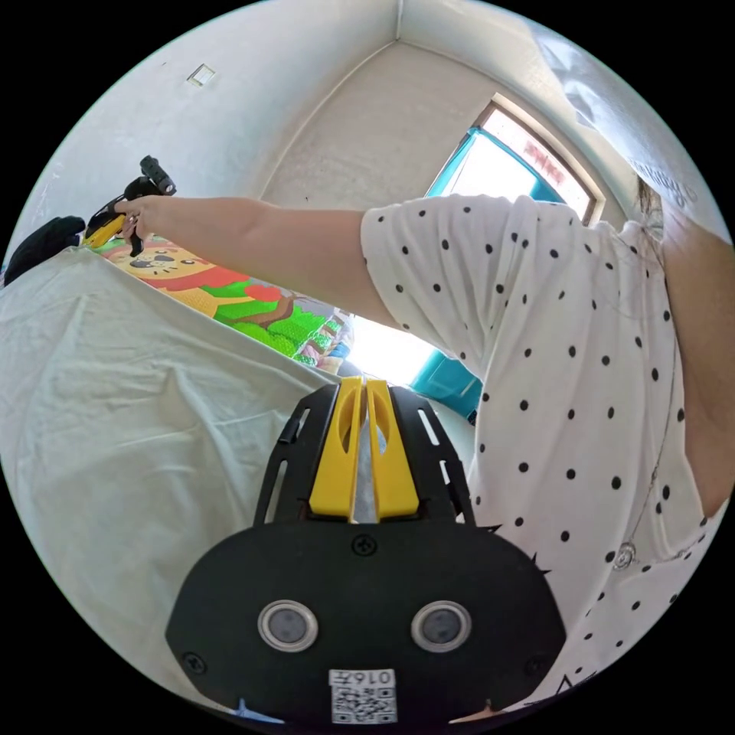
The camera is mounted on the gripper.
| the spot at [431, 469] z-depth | 72 millimetres |
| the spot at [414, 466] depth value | 73 millimetres |
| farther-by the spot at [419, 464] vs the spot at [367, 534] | 26 millimetres |
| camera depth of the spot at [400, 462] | 75 millimetres |
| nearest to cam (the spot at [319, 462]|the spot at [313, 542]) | the spot at [313, 542] |
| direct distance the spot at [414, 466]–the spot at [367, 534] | 31 millimetres |
